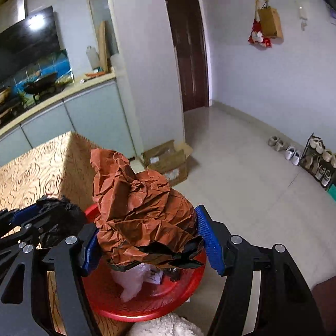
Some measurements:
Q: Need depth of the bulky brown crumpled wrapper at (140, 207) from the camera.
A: That's 0.084 m.
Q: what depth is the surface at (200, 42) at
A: It's about 1.549 m away.
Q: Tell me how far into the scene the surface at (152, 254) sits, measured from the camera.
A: I'd say 0.081 m.
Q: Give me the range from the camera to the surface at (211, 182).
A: Roughly 1.131 m.
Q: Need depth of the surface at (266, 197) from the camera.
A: 0.965 m or so.
